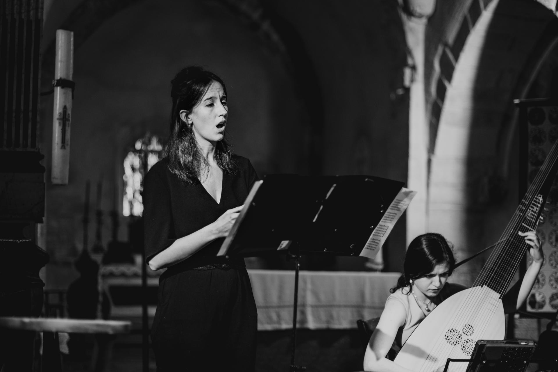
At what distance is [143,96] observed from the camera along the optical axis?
77.8 feet

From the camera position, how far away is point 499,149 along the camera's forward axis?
13820 mm

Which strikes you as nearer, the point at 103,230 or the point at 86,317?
the point at 86,317

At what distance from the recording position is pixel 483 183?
13742mm

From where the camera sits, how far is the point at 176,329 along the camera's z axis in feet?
14.1

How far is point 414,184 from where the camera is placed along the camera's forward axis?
14.5 metres

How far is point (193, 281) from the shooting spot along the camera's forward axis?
173 inches

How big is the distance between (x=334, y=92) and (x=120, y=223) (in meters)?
4.19

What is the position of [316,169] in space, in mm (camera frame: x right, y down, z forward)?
(647, -287, 23359)

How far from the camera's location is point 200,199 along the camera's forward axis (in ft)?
14.9

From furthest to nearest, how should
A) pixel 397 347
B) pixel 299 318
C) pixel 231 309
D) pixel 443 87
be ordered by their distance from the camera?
pixel 443 87
pixel 299 318
pixel 397 347
pixel 231 309

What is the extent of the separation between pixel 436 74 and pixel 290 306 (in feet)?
13.3

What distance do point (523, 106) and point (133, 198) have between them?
48.5 ft

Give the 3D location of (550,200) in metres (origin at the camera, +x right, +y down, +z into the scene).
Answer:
(1.89, 0.10, 9.55)

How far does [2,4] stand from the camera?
7.01 m

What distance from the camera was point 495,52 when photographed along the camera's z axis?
42.6ft

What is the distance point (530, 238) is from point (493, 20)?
20.3 ft

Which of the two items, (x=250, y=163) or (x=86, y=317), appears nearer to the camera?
(x=250, y=163)

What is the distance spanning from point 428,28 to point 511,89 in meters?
1.40

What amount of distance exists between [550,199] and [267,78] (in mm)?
15536

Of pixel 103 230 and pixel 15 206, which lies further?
pixel 103 230

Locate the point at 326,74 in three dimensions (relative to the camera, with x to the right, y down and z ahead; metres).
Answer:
(0.77, -1.81, 22.27)

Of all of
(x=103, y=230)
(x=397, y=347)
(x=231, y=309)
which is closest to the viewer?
(x=231, y=309)
